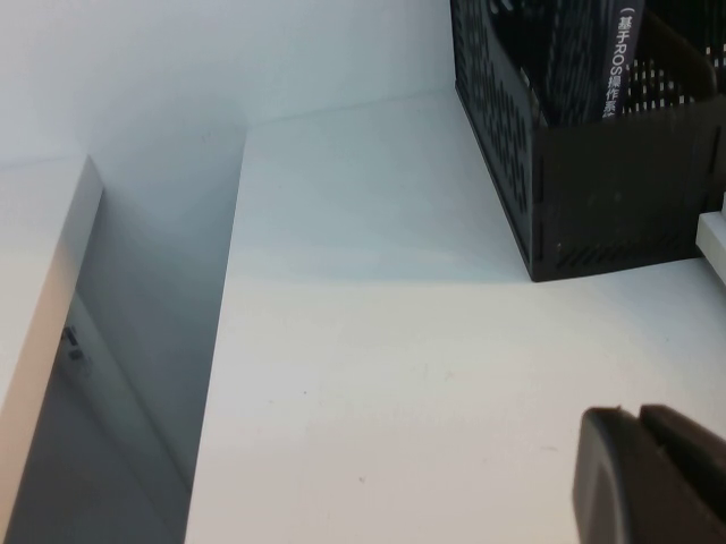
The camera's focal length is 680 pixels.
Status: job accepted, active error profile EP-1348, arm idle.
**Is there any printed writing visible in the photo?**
Yes, there is printed writing on an item in the upper right.

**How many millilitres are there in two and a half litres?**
There are 2,500 millilitres in two and a half litres.

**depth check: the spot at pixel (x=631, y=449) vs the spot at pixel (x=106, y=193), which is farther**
the spot at pixel (x=106, y=193)

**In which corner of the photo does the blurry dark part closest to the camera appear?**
The bottom right corner

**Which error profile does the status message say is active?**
EP-1348

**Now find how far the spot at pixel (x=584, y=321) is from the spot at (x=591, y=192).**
2.5 inches

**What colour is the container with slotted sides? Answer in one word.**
Black

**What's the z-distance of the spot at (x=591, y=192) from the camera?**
13.4 inches

